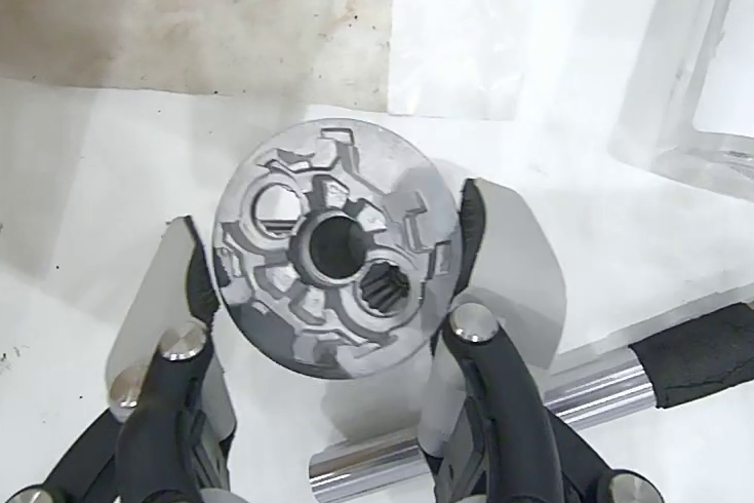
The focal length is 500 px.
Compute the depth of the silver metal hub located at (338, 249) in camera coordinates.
109 mm

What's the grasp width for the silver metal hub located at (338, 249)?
55 mm

